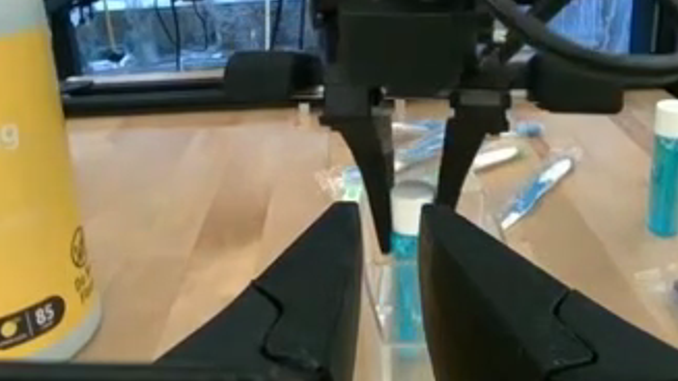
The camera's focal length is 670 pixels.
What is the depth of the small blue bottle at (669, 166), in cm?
46.8
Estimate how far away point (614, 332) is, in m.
0.07
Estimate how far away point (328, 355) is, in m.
0.06
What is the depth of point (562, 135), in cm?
64.6
